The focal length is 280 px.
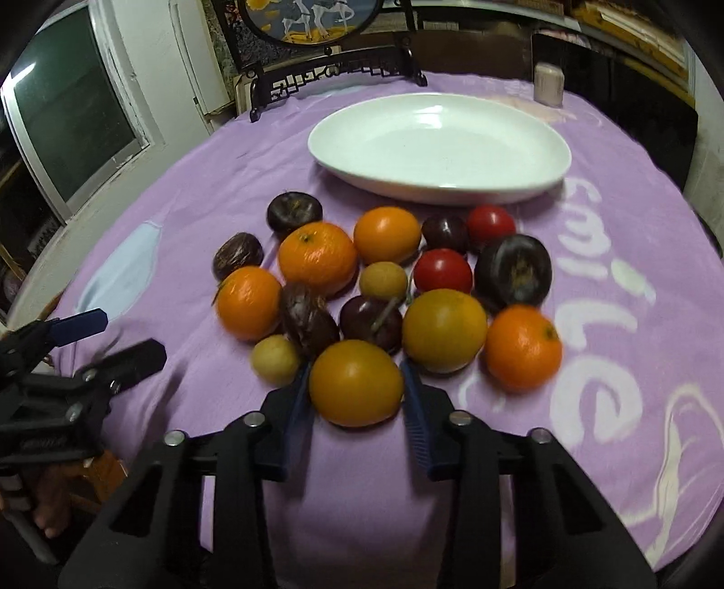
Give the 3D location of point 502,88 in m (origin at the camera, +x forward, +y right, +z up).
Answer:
(0.423, 0.316, 0.455)

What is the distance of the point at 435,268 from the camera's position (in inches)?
5.09

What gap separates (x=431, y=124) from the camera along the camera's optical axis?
0.281 metres

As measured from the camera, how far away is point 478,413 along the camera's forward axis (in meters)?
0.107

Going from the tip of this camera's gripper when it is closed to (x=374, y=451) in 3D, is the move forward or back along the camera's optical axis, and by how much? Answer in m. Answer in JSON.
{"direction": "back", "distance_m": 0.025}

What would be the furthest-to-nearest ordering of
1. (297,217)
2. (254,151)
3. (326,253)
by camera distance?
1. (254,151)
2. (297,217)
3. (326,253)

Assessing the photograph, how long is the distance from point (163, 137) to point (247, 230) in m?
1.331

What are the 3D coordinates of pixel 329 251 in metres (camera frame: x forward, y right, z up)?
(0.144, -0.015, 0.023)

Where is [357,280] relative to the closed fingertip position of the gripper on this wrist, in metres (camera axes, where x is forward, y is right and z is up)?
(0.032, -0.002, 0.045)

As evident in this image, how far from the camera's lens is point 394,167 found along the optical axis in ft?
0.741

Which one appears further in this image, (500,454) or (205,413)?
(205,413)

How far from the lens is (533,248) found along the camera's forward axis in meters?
0.120

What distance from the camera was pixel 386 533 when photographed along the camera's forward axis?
0.079 meters

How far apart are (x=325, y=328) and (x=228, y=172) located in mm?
294

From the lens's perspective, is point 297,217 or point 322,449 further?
point 297,217

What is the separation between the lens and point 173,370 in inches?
5.45

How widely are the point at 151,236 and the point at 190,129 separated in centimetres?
130.6

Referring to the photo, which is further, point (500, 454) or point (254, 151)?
point (254, 151)

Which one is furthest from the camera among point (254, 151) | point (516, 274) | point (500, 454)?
point (254, 151)

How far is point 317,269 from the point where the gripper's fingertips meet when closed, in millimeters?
57

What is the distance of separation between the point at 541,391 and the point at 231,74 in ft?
5.976

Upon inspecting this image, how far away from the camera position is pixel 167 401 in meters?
0.125

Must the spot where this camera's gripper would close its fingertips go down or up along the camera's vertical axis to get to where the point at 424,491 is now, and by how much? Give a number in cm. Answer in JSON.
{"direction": "down", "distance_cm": 4.1}

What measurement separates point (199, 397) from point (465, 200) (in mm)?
196

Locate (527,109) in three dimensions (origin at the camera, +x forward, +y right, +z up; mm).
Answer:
(317, 278, 306)

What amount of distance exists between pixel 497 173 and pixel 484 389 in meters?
0.183

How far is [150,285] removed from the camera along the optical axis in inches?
7.72
